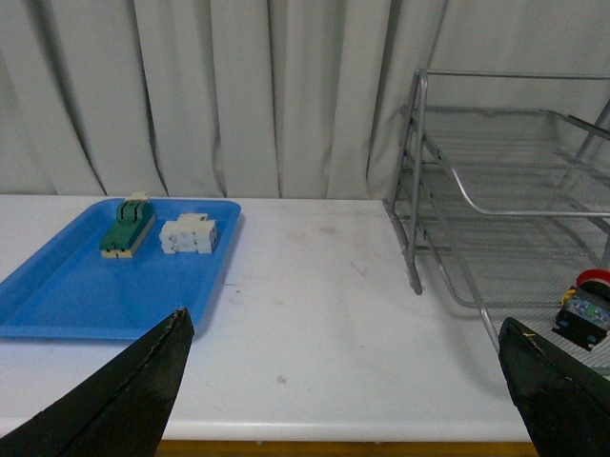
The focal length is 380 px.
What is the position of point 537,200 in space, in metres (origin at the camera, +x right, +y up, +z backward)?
(0.409, 0.059, -0.664)

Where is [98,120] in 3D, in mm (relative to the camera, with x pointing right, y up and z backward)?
(-362, 200, -663)

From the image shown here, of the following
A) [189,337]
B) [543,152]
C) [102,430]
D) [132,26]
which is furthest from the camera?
[543,152]

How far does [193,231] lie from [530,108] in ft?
1.946

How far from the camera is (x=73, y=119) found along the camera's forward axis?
68.0cm

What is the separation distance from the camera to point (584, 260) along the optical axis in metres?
0.579

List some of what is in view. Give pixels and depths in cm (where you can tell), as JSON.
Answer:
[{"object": "button", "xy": [586, 309], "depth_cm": 33.1}, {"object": "flat blue tray", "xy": [86, 285], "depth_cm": 52.5}, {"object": "white terminal block", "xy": [190, 233], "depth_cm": 57.7}, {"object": "rack", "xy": [458, 190]}, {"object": "green-topped switch block", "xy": [127, 226], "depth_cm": 60.1}]

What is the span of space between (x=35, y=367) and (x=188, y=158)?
0.423 meters

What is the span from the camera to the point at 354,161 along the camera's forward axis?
0.703 m

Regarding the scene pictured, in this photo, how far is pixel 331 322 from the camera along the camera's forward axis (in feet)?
1.549

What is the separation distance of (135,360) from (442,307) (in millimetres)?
479

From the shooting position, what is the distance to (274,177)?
0.734 meters

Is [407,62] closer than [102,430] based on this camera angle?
No

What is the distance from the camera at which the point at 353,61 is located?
0.597 metres

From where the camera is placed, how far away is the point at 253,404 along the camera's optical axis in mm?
371

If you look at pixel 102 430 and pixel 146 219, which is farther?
pixel 146 219

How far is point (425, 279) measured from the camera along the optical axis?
1.799 feet

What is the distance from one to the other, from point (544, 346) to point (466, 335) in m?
0.407
